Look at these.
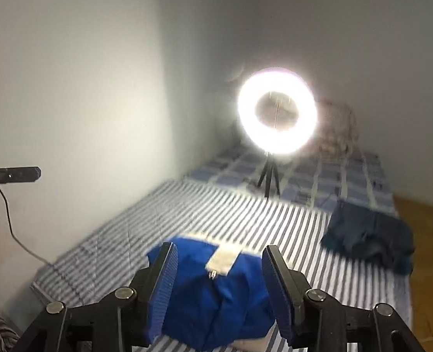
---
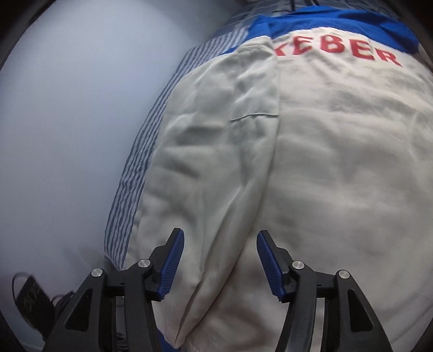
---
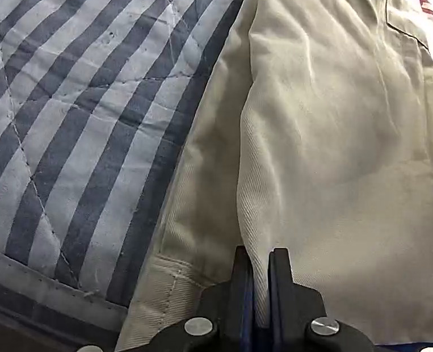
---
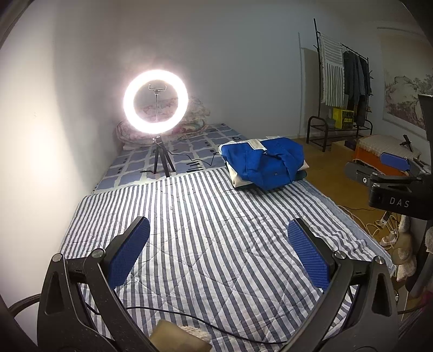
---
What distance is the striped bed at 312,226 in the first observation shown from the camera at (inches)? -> 29.0
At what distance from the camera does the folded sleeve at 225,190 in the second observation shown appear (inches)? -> 7.6
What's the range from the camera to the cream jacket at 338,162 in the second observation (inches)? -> 4.9
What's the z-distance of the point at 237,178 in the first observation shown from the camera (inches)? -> 41.9
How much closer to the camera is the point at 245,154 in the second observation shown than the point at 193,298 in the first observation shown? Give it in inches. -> 10.5
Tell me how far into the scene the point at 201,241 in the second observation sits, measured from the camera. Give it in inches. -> 7.6
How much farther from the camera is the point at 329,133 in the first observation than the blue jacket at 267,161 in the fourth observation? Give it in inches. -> 26.3
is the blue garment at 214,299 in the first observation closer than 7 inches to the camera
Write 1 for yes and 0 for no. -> 0
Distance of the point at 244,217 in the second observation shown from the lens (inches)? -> 6.1
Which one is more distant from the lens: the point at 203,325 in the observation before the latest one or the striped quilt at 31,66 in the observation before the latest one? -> striped quilt at 31,66 in the observation before the latest one
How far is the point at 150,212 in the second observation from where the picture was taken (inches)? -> 10.7
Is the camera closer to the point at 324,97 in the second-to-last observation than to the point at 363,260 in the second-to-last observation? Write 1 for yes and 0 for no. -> 0
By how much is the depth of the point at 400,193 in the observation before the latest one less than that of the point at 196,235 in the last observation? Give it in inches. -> 8.1
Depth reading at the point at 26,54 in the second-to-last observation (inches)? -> 6.4
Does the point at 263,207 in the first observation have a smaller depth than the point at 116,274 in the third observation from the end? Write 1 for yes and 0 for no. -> 0
